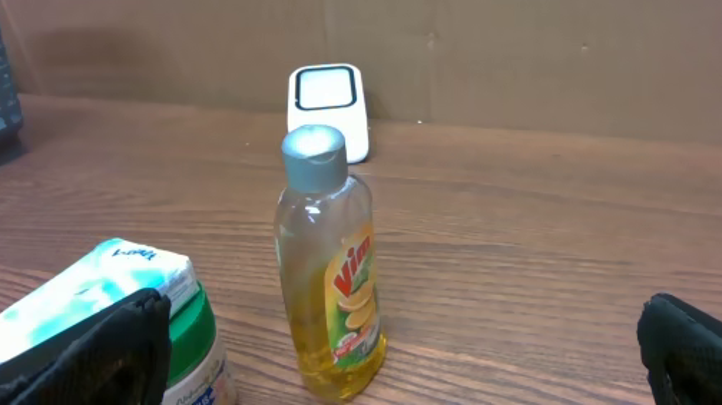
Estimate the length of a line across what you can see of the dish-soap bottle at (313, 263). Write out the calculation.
Real size ~ 5.0 cm
Opposite edges: (279, 267), (373, 258)
Size in pixels = sqrt((373 - 279)**2 + (267 - 258)**2) = 94 px
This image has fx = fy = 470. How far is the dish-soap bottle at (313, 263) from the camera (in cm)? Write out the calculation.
Depth = focal length * real size / size in pixels = 470 * 5.0 / 94 = 25.0 cm
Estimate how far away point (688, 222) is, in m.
0.426
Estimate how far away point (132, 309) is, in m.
0.083
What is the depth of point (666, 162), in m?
0.530
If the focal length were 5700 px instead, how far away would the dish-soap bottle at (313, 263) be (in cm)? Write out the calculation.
Depth = focal length * real size / size in pixels = 5700 * 5.0 / 94 = 303.2 cm
